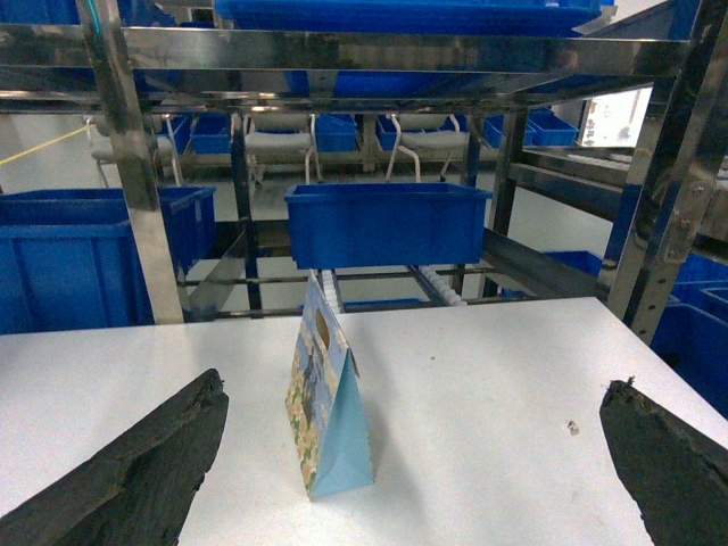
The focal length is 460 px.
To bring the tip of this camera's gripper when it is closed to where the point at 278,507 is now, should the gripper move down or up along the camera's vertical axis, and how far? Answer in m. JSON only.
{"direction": "down", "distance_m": 0.162}

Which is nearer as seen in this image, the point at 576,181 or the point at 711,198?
the point at 711,198

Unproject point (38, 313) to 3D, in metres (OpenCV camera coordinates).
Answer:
(-0.480, 0.043, 0.651)

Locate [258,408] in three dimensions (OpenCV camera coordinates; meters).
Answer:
(-0.119, 0.131, 0.476)

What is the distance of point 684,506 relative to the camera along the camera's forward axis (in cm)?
7.8

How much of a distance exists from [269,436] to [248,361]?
127mm

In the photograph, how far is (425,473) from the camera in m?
0.405

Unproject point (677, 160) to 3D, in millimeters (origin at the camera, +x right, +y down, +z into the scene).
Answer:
(400, -162, 598)

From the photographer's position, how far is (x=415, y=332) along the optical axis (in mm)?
609

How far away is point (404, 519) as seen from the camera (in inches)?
14.45

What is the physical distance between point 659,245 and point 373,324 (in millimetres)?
450

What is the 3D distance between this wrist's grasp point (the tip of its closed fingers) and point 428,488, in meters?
0.331

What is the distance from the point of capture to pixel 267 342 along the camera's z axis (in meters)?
0.578

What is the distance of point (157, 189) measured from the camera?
0.532 meters

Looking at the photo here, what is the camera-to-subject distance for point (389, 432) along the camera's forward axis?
1.469ft

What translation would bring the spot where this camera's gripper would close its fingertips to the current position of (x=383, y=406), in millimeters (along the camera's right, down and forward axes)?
(3, 107, 378)

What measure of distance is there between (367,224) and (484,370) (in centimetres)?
57.5

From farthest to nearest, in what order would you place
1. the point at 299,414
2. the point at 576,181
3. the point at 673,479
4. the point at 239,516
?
the point at 576,181 > the point at 299,414 > the point at 239,516 > the point at 673,479

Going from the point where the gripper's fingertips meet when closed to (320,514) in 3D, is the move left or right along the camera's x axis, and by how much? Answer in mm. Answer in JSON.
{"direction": "left", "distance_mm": 52}

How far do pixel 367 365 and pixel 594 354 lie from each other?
28.4 centimetres

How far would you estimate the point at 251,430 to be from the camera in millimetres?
447

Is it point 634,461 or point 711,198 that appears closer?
point 634,461

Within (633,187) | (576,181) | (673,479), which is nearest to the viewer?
(673,479)

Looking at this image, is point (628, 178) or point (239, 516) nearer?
point (239, 516)

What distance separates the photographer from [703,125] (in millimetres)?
610

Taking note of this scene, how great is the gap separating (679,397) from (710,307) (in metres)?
1.050

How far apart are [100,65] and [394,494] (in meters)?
0.502
